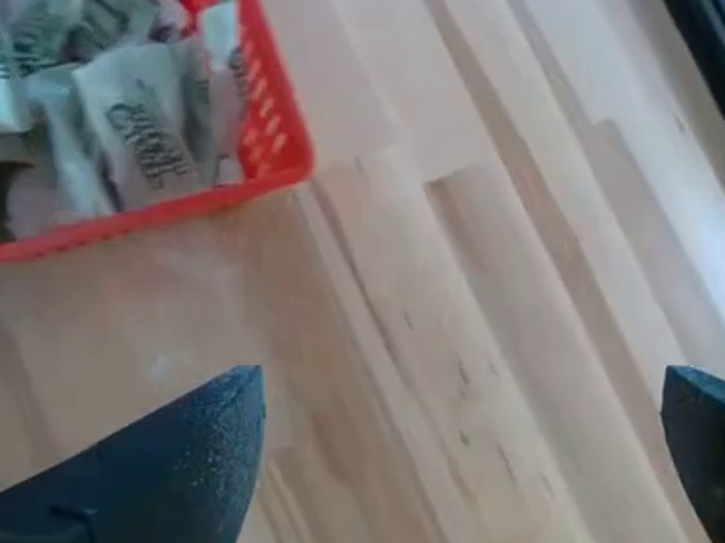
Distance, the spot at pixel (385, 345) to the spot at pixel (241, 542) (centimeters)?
Estimated: 9 cm.
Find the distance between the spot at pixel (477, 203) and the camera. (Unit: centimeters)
It's 28 cm away.
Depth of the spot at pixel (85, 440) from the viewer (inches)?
Depth: 9 in.
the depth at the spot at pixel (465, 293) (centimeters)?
Approximately 27 cm.
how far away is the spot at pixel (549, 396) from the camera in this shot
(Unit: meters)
0.27 m from the camera.
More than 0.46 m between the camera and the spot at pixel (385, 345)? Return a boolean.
false
